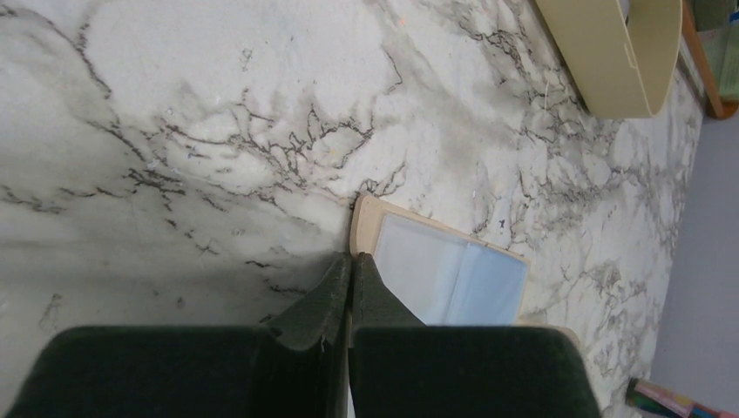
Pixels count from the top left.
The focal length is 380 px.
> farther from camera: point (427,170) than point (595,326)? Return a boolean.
False
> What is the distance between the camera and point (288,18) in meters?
Approximately 0.124 metres.
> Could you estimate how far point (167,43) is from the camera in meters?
Approximately 0.102 metres.
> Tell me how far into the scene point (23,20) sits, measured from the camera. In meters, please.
Approximately 0.083 metres.
